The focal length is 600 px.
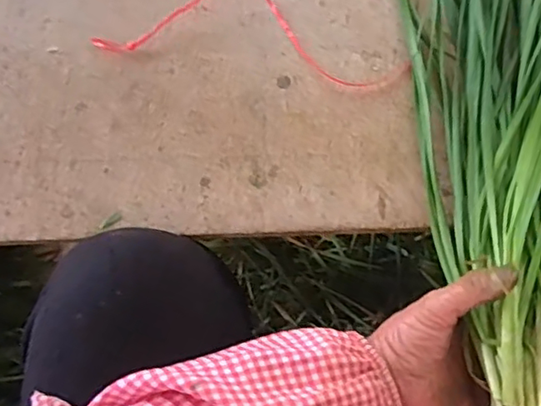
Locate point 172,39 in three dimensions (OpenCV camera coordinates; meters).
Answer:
(-0.074, -0.128, 0.486)

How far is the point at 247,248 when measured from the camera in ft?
2.682

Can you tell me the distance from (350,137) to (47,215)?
0.227m

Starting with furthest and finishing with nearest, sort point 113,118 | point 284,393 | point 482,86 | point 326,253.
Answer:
point 326,253 > point 113,118 > point 482,86 > point 284,393

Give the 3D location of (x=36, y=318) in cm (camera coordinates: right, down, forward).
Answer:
(-14.0, 7.1, 38.5)

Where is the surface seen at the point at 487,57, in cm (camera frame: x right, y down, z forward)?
(16.0, -10.7, 42.4)

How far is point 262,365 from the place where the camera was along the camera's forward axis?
0.337 m

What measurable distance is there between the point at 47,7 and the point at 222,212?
0.229 m

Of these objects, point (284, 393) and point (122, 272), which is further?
point (122, 272)

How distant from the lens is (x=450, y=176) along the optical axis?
0.407m

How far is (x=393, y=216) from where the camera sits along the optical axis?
420 millimetres

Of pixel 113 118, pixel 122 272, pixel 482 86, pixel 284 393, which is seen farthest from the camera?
pixel 113 118

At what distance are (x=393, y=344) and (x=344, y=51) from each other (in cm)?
23.4

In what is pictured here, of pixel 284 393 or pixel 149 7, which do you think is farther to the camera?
pixel 149 7

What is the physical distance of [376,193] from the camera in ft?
1.407

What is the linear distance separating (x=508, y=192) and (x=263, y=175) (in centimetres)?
17.5

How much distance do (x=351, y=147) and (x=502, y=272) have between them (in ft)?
0.509

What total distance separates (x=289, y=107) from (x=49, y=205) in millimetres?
189

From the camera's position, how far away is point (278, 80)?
18.35 inches

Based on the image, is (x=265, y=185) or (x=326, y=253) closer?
(x=265, y=185)

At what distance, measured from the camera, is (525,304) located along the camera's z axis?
0.350 m

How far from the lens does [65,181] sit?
46.2cm

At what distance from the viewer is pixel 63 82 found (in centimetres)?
48.7
